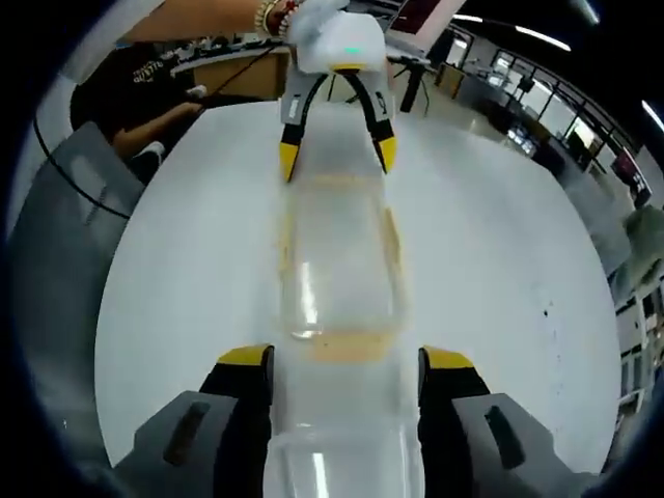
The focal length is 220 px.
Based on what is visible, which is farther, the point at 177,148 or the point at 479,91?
the point at 479,91

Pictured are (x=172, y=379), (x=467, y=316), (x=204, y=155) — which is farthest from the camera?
(x=204, y=155)

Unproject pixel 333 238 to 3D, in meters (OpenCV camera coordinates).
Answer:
(-0.007, -0.015, 0.220)

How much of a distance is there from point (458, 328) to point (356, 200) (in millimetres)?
179

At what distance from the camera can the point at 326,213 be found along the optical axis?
0.236 m

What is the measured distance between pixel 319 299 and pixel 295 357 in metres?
0.054

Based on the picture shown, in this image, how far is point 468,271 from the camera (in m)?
0.222

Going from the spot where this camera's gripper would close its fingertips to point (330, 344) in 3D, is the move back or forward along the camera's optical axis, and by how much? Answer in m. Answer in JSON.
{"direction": "forward", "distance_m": 0.039}

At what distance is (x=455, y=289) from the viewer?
0.680 ft

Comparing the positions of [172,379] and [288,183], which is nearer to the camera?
[172,379]

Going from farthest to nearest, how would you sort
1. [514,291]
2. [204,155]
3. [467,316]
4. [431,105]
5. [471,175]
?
[431,105] > [471,175] > [204,155] > [514,291] > [467,316]

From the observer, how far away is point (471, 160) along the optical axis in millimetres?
369

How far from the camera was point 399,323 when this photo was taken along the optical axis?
0.183m

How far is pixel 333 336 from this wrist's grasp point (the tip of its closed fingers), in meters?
0.048

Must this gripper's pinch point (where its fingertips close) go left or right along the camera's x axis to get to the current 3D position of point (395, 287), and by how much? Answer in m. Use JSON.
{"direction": "right", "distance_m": 0.041}

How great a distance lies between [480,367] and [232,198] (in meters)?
0.329

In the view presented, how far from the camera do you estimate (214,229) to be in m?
0.207

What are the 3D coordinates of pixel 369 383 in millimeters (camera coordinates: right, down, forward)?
(24, 105, 153)

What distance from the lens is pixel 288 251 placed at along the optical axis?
206 millimetres

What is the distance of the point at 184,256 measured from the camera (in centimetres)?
18.6

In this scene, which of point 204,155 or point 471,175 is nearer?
point 204,155

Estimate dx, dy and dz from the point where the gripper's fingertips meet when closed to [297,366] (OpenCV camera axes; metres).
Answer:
(-0.045, 0.034, 0.027)

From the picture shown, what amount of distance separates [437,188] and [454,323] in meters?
0.196

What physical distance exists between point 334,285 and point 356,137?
0.265 meters

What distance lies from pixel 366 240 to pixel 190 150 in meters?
0.326

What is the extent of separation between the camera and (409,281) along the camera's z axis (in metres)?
0.206

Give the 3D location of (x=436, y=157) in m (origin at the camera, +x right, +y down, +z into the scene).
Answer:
(0.172, -0.171, 0.341)
